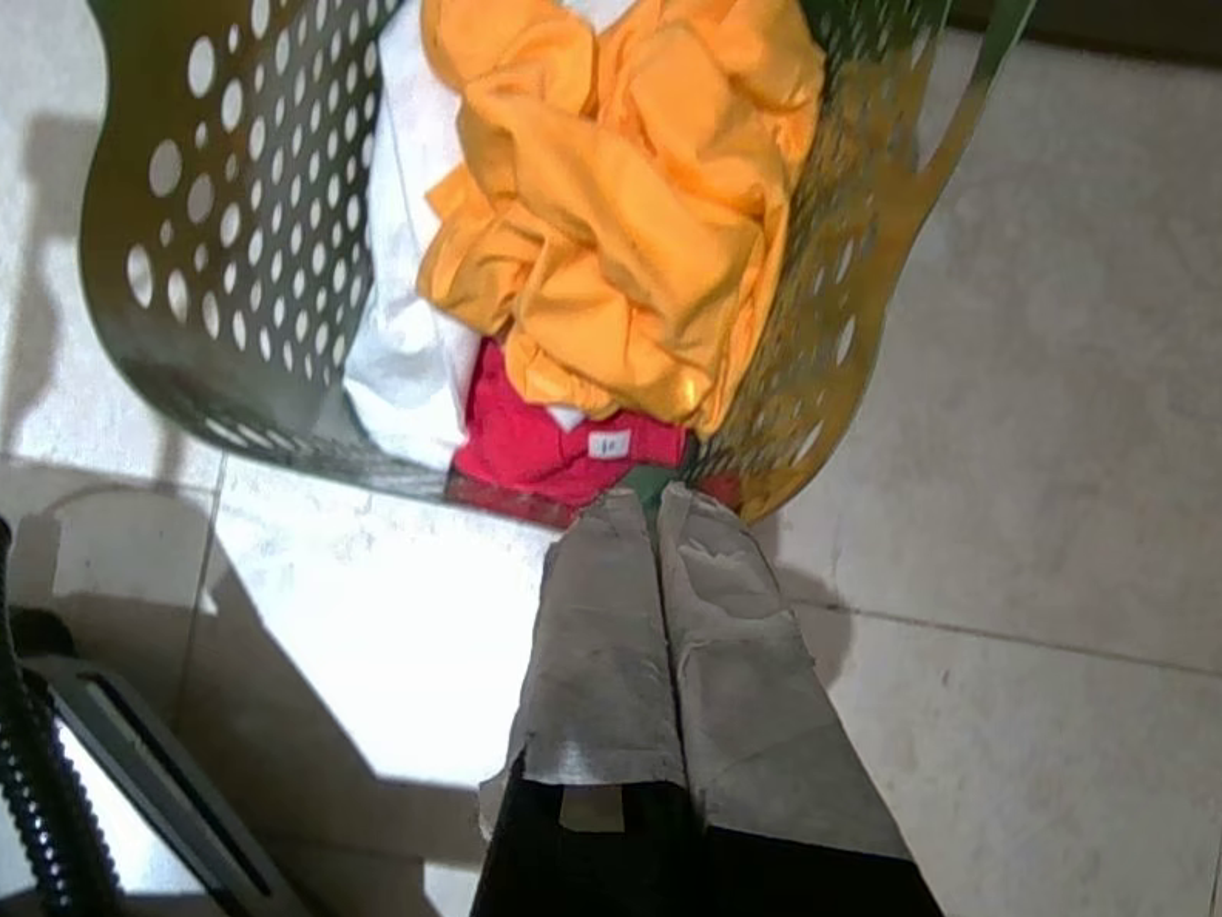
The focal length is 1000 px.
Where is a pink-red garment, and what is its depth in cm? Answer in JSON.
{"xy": [528, 457], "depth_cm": 60.0}
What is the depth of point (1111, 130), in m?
0.650
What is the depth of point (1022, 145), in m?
0.649
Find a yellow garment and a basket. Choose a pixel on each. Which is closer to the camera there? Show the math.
Yellow garment: at (610, 203), depth ≈ 46.4 cm
Basket: at (227, 182), depth ≈ 40.9 cm
Depths: 40.9 < 46.4
Answer: basket
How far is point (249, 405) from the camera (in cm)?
45.2
